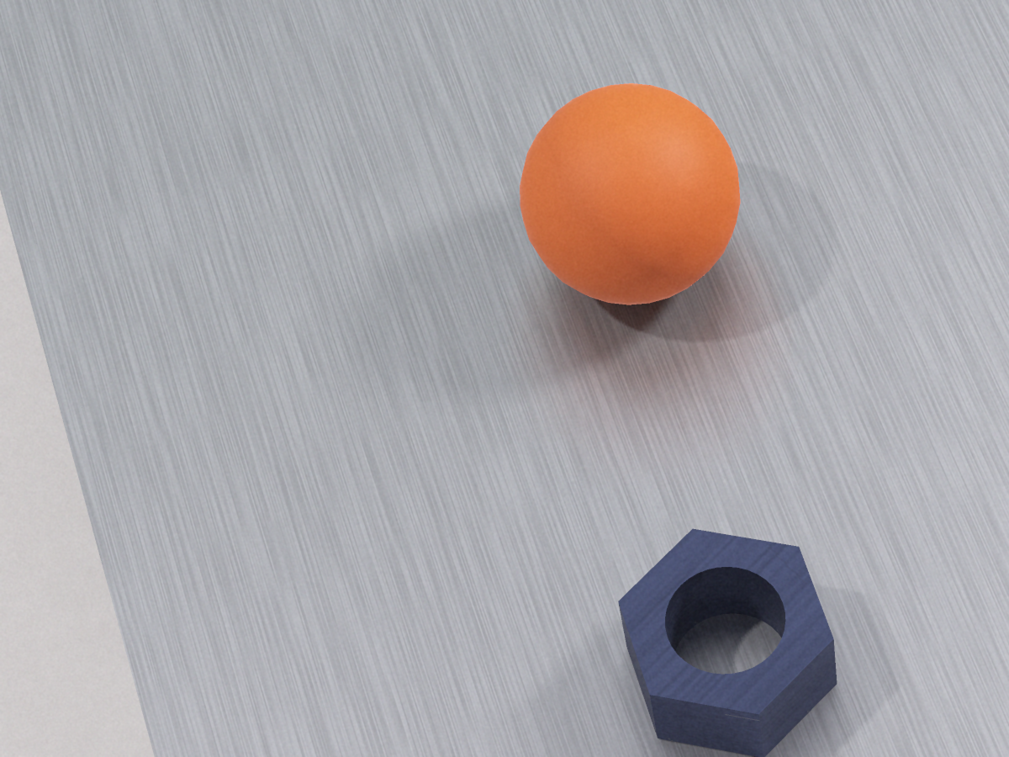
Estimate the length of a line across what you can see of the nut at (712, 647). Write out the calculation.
True size ≈ 3.3 cm
Edge pixels: (635, 674), (823, 611)
Size in pixels = √((823 - 635)² + (674 - 611)²) = 198 px
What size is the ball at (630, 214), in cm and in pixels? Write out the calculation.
True size ≈ 3.9 cm
Edge pixels: (620, 84), (638, 303)
Size in pixels = √((638 - 620)² + (303 - 84)²) = 220 px
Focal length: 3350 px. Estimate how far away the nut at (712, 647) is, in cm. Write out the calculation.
Depth = focal length × true size / size in pixels = 3350 × 3.3 / 198 = 55.8 cm
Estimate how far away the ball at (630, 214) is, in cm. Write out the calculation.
Depth = focal length × true size / size in pixels = 3350 × 3.9 / 220 = 59.4 cm
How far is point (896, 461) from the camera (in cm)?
59.3
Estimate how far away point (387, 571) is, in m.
0.59
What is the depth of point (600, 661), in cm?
57.9
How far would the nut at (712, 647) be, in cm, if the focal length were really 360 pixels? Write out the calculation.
Depth = focal length × true size / size in pixels = 360 × 3.3 / 198 = 6.0 cm
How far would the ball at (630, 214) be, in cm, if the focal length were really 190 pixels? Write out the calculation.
Depth = focal length × true size / size in pixels = 190 × 3.9 / 220 = 3.4 cm
